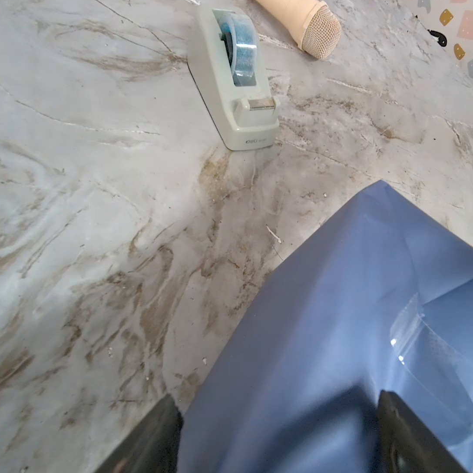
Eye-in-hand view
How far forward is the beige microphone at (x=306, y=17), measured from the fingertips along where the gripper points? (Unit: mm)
~339 millimetres
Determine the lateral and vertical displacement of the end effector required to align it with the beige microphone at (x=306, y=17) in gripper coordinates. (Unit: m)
right 0.035 metres, then up 0.157 metres
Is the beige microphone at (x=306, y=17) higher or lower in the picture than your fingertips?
higher
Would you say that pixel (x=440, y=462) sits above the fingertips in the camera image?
no
